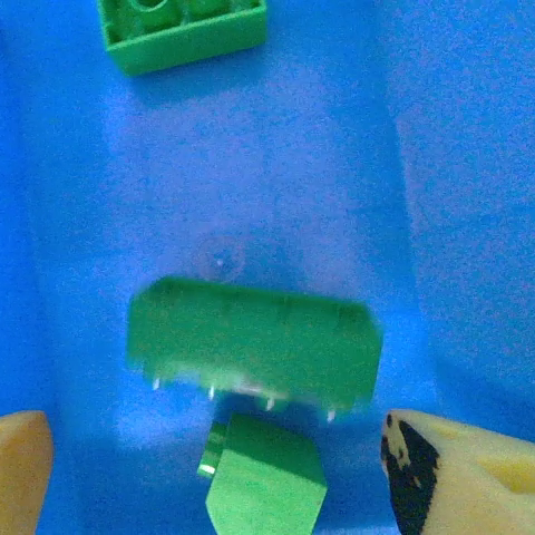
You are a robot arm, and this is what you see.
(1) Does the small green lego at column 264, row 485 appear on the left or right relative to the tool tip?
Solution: Right
